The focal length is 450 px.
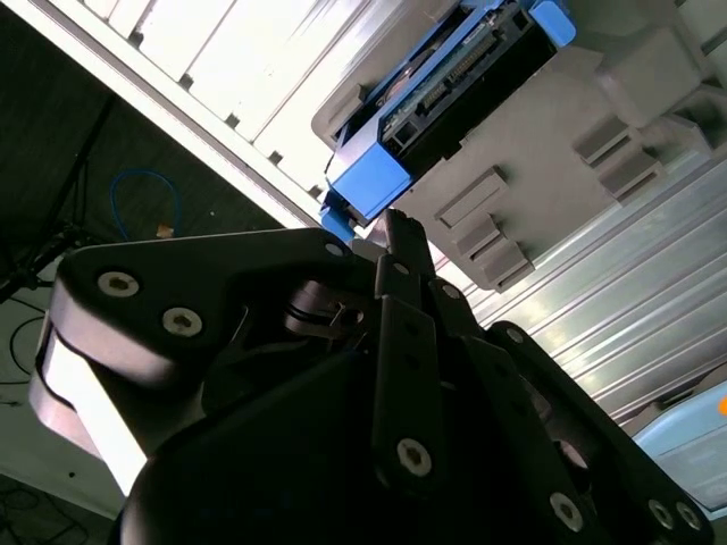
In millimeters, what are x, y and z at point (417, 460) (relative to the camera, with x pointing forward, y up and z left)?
(67, -28, -8)

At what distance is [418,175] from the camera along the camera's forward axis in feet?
0.60

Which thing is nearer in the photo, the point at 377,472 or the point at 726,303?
the point at 377,472

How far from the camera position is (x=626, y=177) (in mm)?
316

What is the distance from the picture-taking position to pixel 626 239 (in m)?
0.37

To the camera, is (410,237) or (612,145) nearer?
(410,237)

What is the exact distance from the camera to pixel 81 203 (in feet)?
4.18

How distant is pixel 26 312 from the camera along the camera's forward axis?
1.37 m

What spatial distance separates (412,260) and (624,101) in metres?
0.12

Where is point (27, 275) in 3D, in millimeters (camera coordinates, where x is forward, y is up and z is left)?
(1014, -12, 763)

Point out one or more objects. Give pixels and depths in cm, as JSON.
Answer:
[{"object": "blue carrier", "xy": [366, 187], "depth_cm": 18.3}]

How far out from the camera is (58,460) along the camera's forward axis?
180.7 centimetres

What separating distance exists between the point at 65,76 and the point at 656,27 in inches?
52.03

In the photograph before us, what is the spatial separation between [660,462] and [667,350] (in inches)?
5.07

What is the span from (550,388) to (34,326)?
1.68 meters

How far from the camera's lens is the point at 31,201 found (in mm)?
1296

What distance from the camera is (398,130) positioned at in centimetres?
17.5

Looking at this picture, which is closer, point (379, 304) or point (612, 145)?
point (379, 304)
